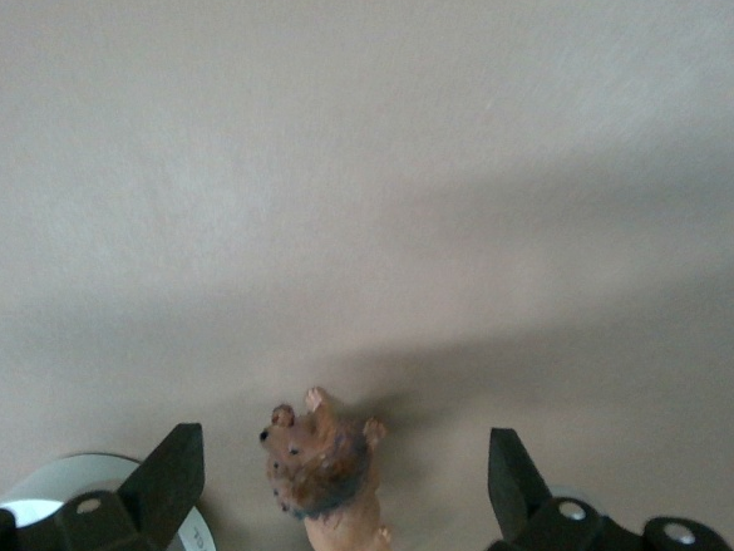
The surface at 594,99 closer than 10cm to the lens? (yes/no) No
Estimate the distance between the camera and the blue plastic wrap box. I don't see the blue plastic wrap box anywhere in the frame.
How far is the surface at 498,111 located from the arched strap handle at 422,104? I can't find the arched strap handle in this picture.
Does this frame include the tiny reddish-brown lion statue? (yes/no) Yes
